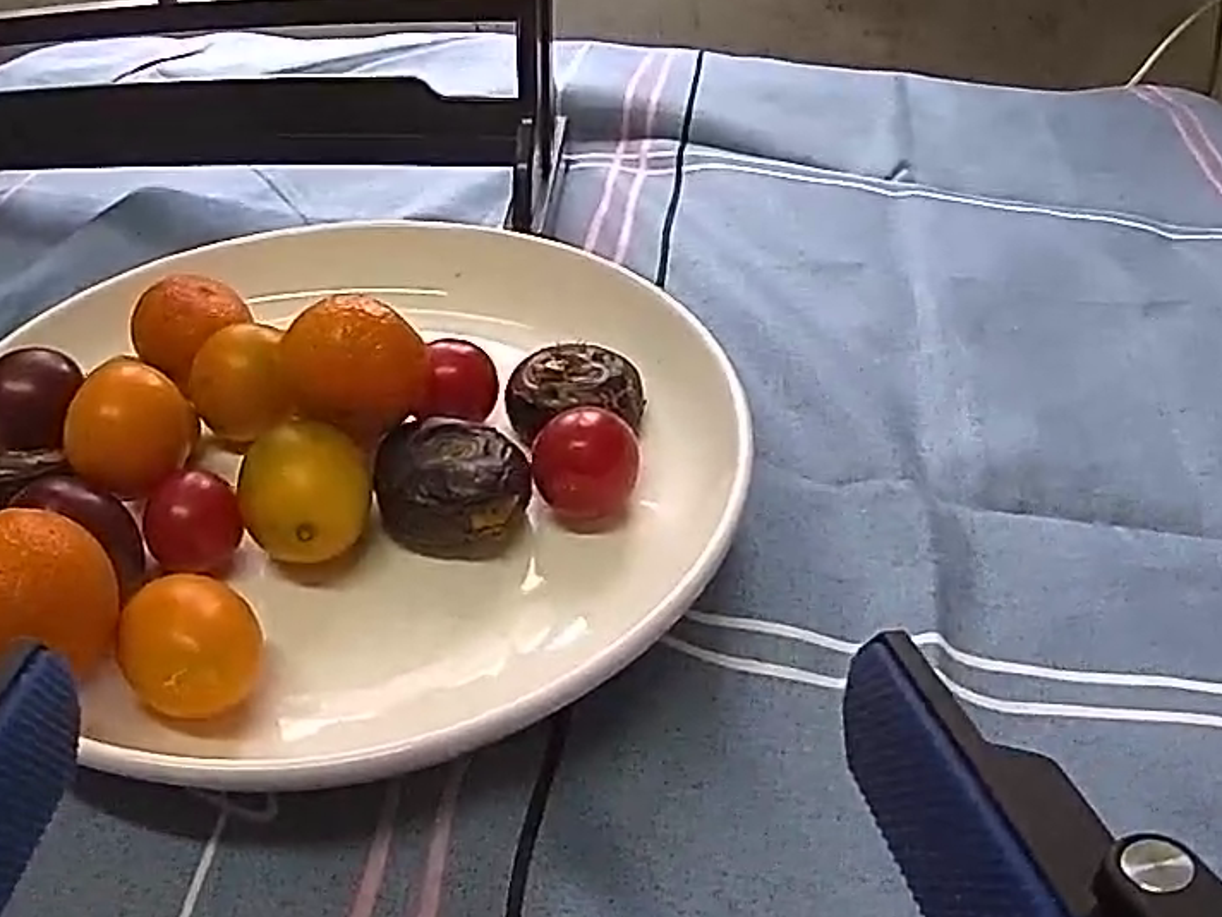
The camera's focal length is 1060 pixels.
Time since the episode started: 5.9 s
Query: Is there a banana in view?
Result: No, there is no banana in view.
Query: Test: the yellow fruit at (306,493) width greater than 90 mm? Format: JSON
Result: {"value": false}
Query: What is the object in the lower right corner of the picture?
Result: A blue and black gripper jaw
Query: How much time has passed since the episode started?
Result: 5.9 seconds
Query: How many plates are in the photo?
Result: One plate
